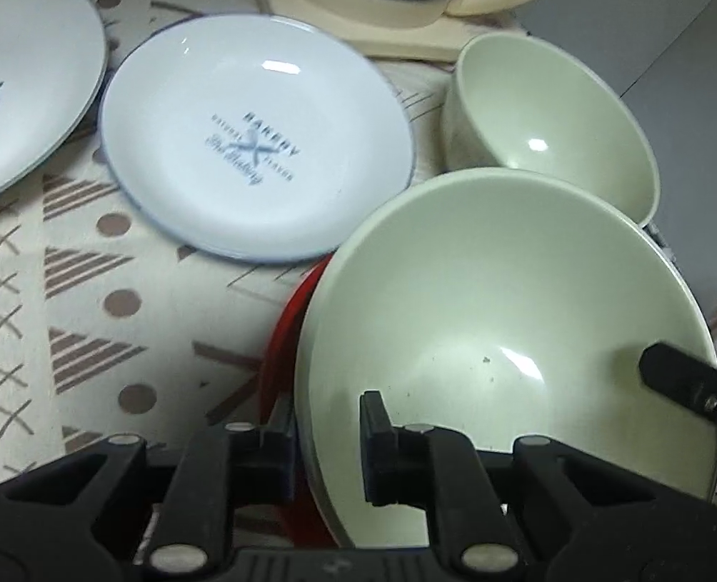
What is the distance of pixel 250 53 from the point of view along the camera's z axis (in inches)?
12.04

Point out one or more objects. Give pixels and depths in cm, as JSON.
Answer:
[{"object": "large green bowl", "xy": [490, 344], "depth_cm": 21.7}]

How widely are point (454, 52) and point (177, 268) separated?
0.26 m

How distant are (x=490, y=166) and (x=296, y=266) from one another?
4.52 inches

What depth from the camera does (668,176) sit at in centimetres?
89.5

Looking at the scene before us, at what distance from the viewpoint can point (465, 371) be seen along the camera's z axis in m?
0.21

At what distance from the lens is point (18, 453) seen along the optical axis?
0.640ft

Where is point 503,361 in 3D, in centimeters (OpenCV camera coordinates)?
(6.1, 3.0, 21.6)

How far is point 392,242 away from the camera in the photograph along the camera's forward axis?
7.30 inches

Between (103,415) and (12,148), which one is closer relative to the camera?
(103,415)

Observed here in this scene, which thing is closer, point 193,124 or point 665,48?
point 193,124

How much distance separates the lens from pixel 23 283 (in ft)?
0.74

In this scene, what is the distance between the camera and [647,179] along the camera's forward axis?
0.31m

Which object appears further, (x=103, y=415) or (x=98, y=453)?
(x=103, y=415)

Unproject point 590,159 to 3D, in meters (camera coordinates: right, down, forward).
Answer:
(0.166, -0.092, 0.344)

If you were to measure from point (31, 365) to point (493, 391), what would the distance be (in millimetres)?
208

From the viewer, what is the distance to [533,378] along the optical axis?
0.21 meters

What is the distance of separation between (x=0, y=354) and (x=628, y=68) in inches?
41.12
